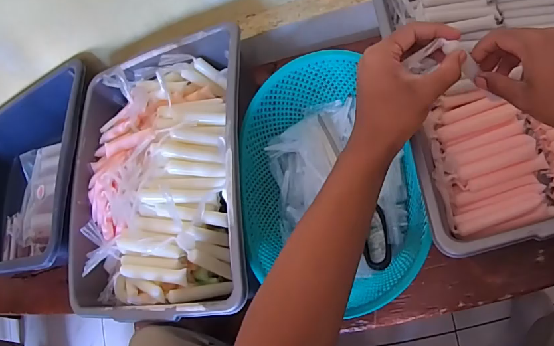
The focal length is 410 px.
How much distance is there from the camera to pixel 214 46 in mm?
566

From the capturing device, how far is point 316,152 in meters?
0.533

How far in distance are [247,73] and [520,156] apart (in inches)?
18.12

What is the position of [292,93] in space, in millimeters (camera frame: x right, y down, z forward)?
(18, -105, 539)

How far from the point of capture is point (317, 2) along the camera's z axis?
61.0 centimetres

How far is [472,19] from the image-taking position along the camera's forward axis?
17.69 inches

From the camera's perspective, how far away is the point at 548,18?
452mm

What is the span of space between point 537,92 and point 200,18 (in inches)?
21.59

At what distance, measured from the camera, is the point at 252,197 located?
501mm

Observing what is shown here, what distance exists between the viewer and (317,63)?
519 millimetres

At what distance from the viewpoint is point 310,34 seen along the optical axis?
0.629 metres

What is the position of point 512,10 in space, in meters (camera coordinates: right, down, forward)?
(0.319, -0.236, 0.473)

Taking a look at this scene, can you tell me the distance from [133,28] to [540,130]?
66.5 cm

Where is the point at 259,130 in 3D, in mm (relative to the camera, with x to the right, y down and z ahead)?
(-23, -54, 533)

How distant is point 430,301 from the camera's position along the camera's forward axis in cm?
45.4
